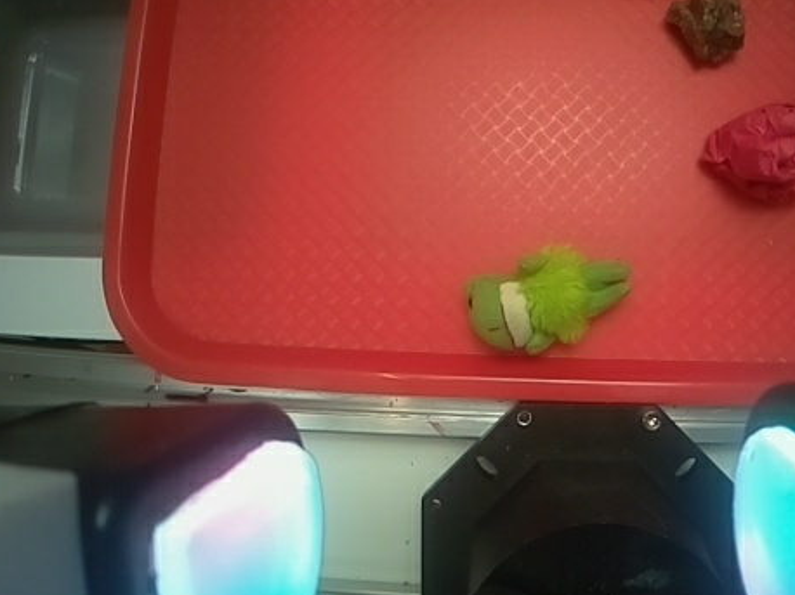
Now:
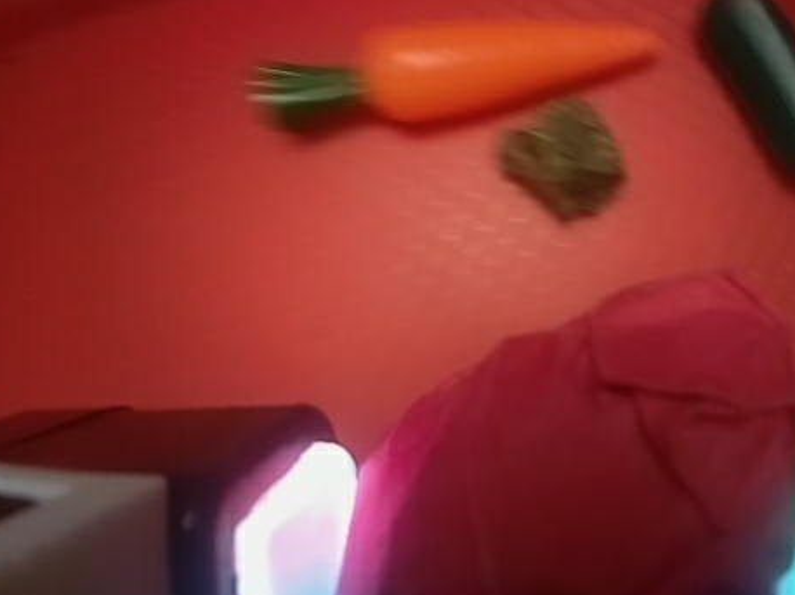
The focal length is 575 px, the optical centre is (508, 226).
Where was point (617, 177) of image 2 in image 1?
[739, 45]
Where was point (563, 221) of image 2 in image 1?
[695, 66]
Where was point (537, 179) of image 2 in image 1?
[692, 29]
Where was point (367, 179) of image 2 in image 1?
[583, 7]
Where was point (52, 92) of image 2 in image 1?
out of view
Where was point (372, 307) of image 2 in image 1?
[565, 82]
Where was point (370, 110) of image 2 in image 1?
out of view
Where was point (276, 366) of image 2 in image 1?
[499, 100]
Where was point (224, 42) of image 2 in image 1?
out of view
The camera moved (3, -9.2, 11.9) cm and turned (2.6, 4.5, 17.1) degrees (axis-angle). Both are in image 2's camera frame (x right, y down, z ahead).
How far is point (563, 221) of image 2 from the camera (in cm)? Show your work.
Same point in image 1: (695, 66)
Lens distortion: small
Without the rotation = (695, 66) rotated by (-2.6, -4.5, -17.1) degrees = (595, 57)
Shift in y = 57 − 221 = -164 px
Pixels from centre = 57 − 226 = -169 px
Depth = (focal length × move down − pixels from centre × move ahead) / shift = (575 × (-9.2) − (-169) × 11.9) / (-164) = (-5290 − (-2011.1)) / (-164) = -3278.9 / (-164) = 20.0 cm
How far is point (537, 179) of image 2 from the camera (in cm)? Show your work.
Same point in image 1: (692, 29)
Lens distortion: small
Without the rotation = (692, 29) rotated by (-2.6, -4.5, -17.1) degrees = (582, 23)
Shift in y = 23 − 179 = -156 px
Pixels from centre = 23 − 226 = -203 px
Depth = (focal length × move down − pixels from centre × move ahead) / shift = (575 × (-9.2) − (-203) × 11.9) / (-156) = (-5290 − (-2415.7)) / (-156) = -2874.3 / (-156) = 18.4 cm
